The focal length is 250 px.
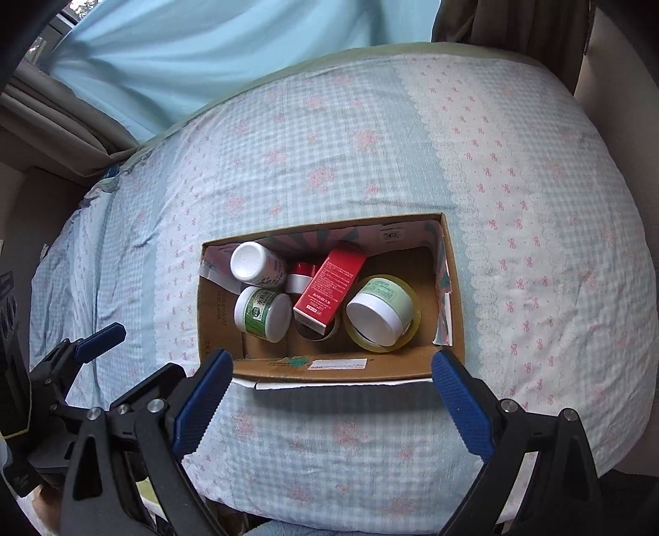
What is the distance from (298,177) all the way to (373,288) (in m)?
0.25

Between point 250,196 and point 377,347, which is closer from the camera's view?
point 377,347

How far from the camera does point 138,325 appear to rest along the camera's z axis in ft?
1.51

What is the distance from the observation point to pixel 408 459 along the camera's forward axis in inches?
10.89

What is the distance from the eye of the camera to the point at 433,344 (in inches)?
11.39

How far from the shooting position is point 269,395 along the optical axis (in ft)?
1.14

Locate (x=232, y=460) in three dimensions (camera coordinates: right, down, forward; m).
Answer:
(-0.173, 0.316, 0.343)

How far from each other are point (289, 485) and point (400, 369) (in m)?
0.29

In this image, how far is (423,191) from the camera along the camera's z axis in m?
0.34

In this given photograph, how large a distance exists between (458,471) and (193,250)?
1.931 feet

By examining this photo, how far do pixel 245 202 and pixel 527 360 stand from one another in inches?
20.46

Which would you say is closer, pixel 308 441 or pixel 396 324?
pixel 396 324

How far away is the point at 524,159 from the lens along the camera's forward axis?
11.53 inches

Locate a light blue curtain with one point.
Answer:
[206, 49]

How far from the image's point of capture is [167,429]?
0.06m

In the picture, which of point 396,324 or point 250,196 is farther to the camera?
point 250,196

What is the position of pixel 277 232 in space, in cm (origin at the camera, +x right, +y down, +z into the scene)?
(-6.1, -5.8, 28.6)

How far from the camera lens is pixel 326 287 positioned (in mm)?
275
